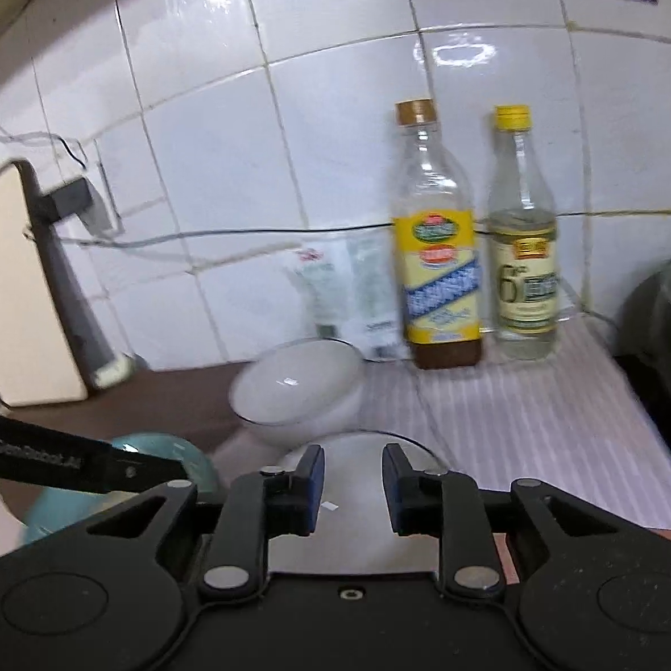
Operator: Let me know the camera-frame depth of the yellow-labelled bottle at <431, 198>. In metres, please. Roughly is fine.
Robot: 0.35m.
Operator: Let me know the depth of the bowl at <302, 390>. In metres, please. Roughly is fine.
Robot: 0.41m.
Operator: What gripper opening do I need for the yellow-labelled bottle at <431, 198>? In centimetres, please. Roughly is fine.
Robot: 7cm.
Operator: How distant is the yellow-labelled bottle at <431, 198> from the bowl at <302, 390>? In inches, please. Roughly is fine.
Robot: 8in.
